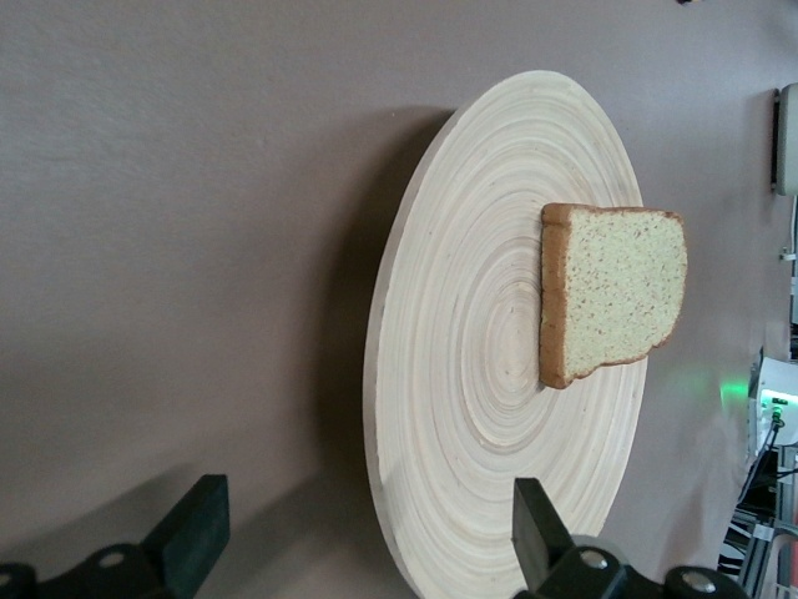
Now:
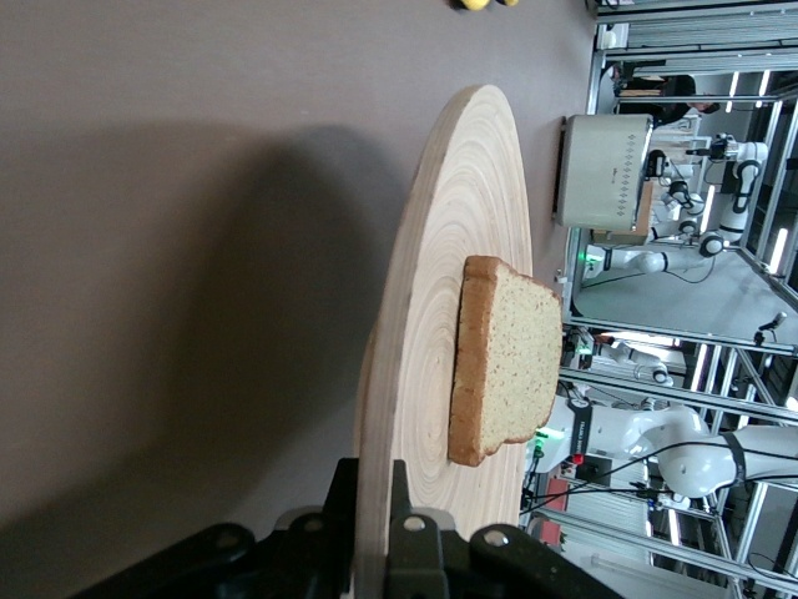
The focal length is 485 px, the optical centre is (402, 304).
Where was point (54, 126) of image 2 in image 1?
[557, 66]
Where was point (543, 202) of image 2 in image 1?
[759, 176]
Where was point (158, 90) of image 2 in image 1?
[576, 54]
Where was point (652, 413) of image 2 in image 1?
out of view
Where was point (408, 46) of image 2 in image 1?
[656, 32]
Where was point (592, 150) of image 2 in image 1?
out of view
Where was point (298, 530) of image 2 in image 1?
on the gripper
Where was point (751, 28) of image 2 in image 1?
out of view
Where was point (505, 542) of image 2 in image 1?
on the gripper
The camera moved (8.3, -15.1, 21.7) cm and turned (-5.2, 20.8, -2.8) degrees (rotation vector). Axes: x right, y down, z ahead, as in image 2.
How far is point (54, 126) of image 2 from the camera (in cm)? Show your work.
In image 1: (557, 66)
Lens distortion: small
With the camera's turn undone = (557, 66) rotated by (5.2, -20.8, 2.8) degrees = (391, 26)
Disparity in x = 391 - 54 = 337 px
Pixels from centre = 391 - 402 = -11 px
Depth = (focal length * move right - pixels from centre * move ahead) / disparity = (485 * 8.3 - (-11) * 21.7) / 337 = (4025.5 - (-238.7)) / 337 = 4264.2 / 337 = 12.7 cm
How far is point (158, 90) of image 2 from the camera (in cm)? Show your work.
In image 1: (576, 54)
Lens distortion: small
With the camera's turn undone = (576, 54) rotated by (5.2, -20.8, 2.8) degrees = (409, 19)
Disparity in x = 409 - 158 = 251 px
Pixels from centre = 409 - 402 = 7 px
Depth = (focal length * move right - pixels from centre * move ahead) / disparity = (485 * 8.3 - 7 * 21.7) / 251 = (4025.5 - 151.9) / 251 = 3873.6 / 251 = 15.4 cm
